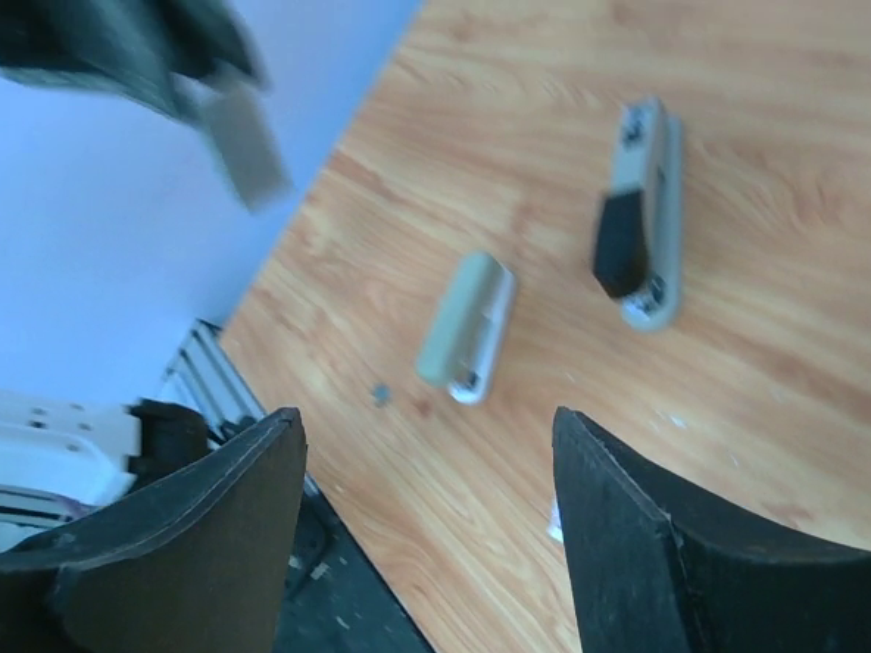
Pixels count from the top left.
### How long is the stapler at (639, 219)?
5.8 inches.

